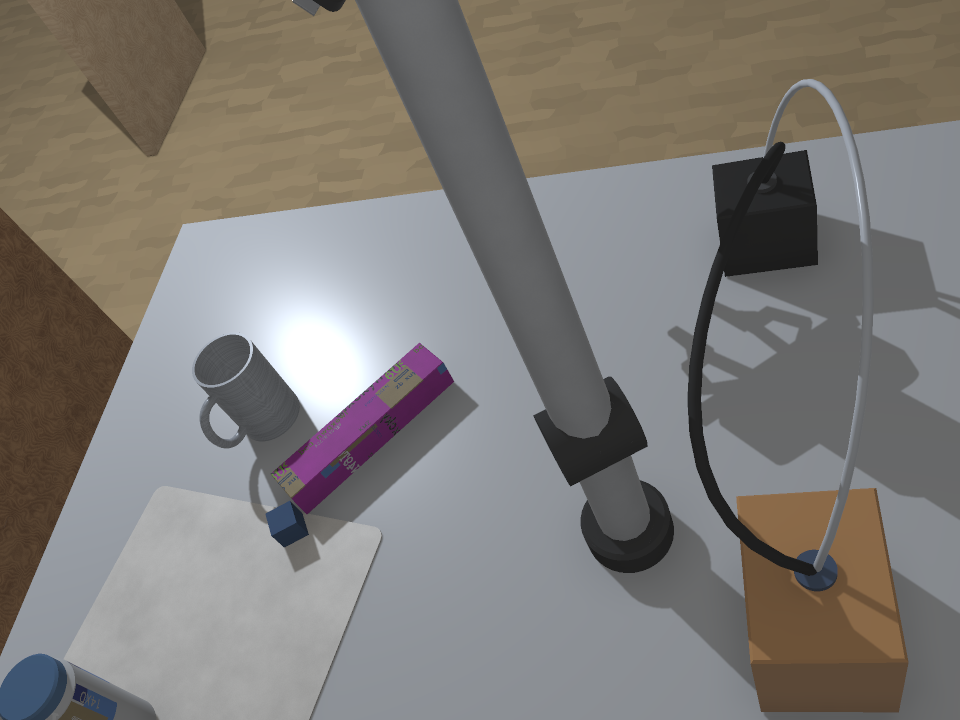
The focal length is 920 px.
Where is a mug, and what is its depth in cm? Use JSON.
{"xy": [245, 393], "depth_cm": 95.6}
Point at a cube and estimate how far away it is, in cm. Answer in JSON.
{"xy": [286, 524], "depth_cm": 91.0}
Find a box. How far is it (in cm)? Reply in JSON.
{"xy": [362, 428], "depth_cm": 94.0}
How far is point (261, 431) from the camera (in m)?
1.01
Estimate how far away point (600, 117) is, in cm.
214.4
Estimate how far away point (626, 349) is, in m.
0.95
